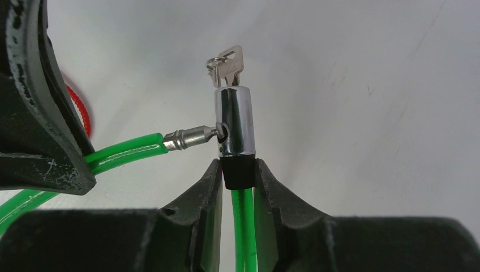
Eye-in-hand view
How far away does the chrome cylinder seen at (232, 96) sit from the point where this was shot? Measure in cm. Return JSON. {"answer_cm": 13.7}
width of the chrome cylinder seen at (232, 96)? Measure in cm. Return JSON. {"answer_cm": 1.9}
In the real world, how long is the chrome cylinder seen at (232, 96)? Measure in cm. Return JSON. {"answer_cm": 3.9}
